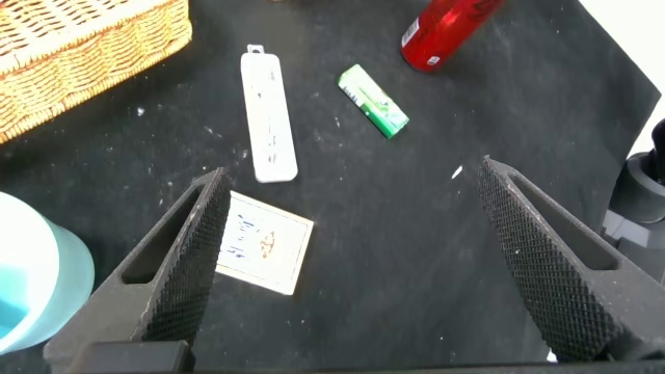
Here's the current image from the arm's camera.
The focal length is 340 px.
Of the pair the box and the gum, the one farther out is the gum.
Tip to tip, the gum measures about 3.2 inches.
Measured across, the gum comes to 1.2 inches.
